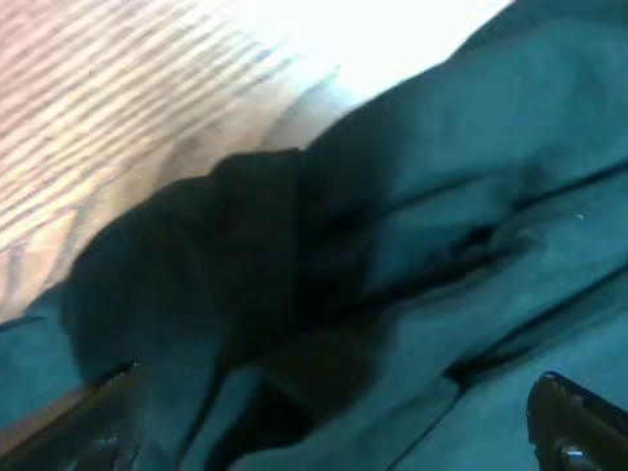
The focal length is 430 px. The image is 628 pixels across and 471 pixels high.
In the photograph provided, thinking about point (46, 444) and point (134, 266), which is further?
point (134, 266)

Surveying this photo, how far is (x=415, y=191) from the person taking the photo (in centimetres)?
14.9

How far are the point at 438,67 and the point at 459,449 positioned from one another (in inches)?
6.03

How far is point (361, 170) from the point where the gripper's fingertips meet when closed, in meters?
0.08

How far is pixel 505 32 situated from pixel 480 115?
30 mm

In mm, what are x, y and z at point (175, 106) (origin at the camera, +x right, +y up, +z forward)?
(-50, 47, 157)

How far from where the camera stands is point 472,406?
0.546ft

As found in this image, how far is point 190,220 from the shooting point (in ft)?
0.47

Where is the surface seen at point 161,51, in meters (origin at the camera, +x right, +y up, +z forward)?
(-0.053, 0.064, 0.152)

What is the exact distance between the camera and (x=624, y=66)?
0.14 metres

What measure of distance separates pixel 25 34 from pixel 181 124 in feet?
0.20

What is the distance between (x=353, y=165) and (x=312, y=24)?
0.05 m

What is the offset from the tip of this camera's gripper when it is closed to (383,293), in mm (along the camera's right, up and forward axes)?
(21, 12, 64)

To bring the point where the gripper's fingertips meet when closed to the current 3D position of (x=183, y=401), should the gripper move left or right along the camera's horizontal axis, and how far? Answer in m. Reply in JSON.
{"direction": "left", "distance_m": 0.050}

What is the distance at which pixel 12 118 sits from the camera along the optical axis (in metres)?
0.16

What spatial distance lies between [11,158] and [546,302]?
0.695 feet

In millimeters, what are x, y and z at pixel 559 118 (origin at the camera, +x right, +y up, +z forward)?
(86, 41, 144)

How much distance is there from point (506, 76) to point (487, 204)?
4.4 centimetres

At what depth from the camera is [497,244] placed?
154mm

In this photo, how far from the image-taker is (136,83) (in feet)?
0.51

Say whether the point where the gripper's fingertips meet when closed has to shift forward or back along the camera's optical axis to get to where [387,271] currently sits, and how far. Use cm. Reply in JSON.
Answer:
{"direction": "forward", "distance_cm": 6.2}

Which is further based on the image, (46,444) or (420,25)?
(420,25)

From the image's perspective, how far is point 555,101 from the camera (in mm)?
142

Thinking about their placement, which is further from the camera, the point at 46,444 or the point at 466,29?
the point at 466,29

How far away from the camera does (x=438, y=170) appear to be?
0.15m
